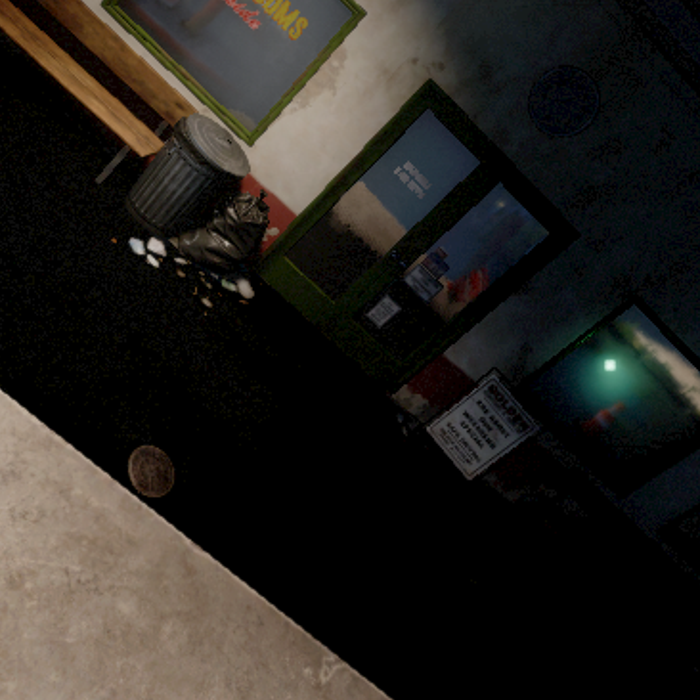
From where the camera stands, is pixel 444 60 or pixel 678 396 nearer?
pixel 444 60

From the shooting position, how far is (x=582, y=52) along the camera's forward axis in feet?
15.1

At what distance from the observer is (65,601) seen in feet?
9.66

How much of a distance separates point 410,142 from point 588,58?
165 centimetres

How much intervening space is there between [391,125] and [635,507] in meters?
4.74

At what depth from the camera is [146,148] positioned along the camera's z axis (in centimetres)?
520

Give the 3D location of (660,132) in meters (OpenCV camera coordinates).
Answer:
(2.64, -1.85, 4.78)

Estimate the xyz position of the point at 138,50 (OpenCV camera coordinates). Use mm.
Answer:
(-1872, -2687, 5290)

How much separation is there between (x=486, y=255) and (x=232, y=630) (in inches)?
148

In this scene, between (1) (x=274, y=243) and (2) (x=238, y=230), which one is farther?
(1) (x=274, y=243)

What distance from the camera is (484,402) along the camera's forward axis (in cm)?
592

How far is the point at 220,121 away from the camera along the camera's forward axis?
5.45 metres

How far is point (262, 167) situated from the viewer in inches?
220

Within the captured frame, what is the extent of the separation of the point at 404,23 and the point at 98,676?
4.72m

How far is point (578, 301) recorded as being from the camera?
5620 mm

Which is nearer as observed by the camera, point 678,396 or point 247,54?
point 247,54

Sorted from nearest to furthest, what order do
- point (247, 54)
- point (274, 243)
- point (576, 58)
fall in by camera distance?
point (576, 58) → point (247, 54) → point (274, 243)

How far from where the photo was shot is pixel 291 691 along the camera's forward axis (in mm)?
3445

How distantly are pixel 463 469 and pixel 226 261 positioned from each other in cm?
305

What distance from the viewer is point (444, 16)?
468 centimetres

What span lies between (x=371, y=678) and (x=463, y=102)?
431cm

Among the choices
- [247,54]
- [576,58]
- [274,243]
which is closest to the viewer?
[576,58]

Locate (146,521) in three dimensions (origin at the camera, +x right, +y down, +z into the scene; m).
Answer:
(-1.04, 0.85, 3.44)
